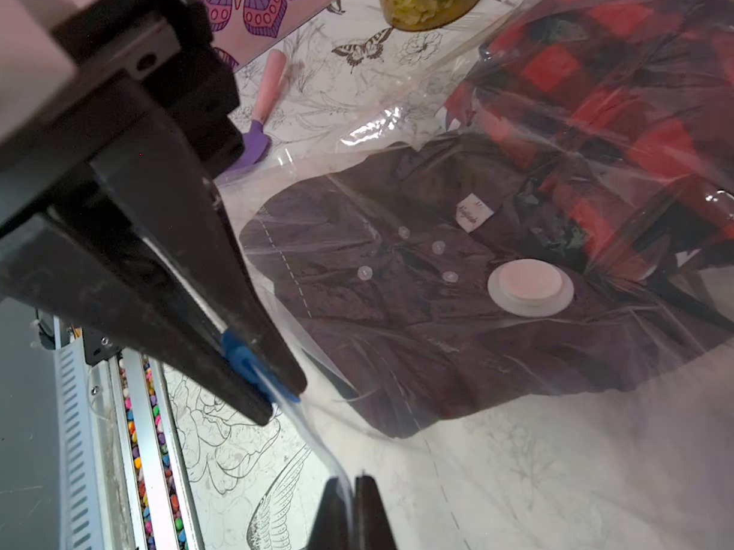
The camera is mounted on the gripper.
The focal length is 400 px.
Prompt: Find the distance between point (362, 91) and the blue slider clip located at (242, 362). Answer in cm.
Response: 49.4 centimeters

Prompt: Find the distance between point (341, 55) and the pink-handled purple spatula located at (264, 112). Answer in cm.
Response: 13.7 centimeters

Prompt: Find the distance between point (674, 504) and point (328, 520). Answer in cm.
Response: 29.5 centimeters

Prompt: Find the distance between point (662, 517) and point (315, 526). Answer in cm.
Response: 29.3 centimeters

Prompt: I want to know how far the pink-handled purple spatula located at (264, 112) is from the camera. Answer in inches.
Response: 22.3 inches

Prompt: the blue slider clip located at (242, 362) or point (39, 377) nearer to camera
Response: the blue slider clip located at (242, 362)

